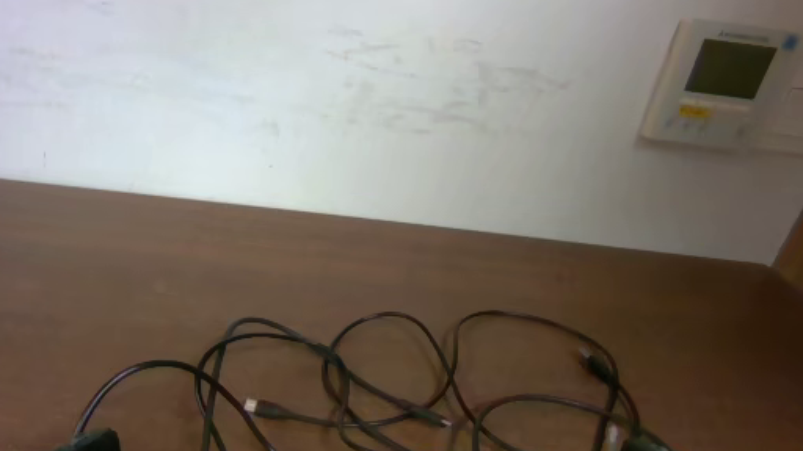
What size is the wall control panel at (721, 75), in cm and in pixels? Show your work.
True size ≈ 12.6 cm
Edges: (710, 146), (730, 23)
Size in pixels = √((730 - 710)² + (146 - 23)²) = 125 px
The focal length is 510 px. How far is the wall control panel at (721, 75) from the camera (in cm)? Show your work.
Depth = focal length × true size / size in pixels = 510 × 12.6 / 125 = 51.4 cm
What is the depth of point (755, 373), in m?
0.44
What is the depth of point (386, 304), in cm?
46.5
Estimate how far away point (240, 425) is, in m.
0.32
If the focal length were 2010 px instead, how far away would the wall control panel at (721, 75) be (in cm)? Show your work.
Depth = focal length × true size / size in pixels = 2010 × 12.6 / 125 = 202.6 cm
